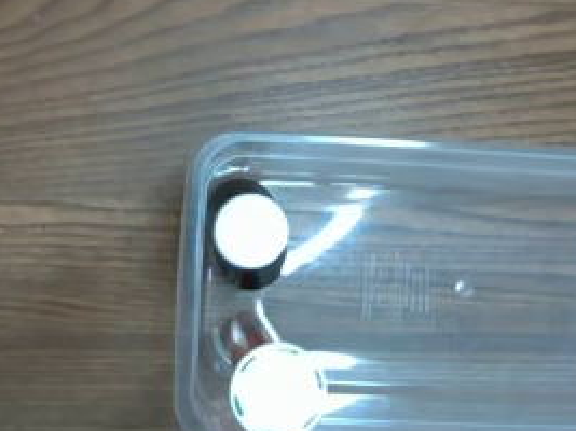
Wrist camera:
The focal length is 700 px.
Question: How far from the camera would you say the point at <115, 145> is? Round it.
Answer: I'd estimate 0.38 meters.

Question: The point at <309, 74> is how far from the camera? Round it.
Answer: The depth is 0.40 meters.

Question: In the actual world, the point at <115, 283> is how far from the point at <499, 128>? Round it.
Answer: roughly 0.24 meters

Question: From where this photo was taken, how far away is the point at <346, 160>? Round it.
Answer: It's about 0.40 meters away.

Question: Can you tell how far the point at <499, 128> is from the camera? Round it.
Answer: Roughly 0.42 meters.

Question: Please report the distance between the lens and the point at <5, 304>. Round it.
Answer: About 0.37 meters.

Question: Now find how far the point at <5, 304> is from the point at <346, 160>. Round it.
Answer: It comes to 0.20 meters.

